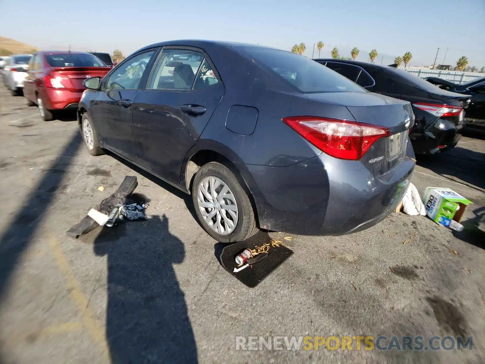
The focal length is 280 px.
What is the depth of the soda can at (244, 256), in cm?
238.1
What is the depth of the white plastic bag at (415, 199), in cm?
332.6
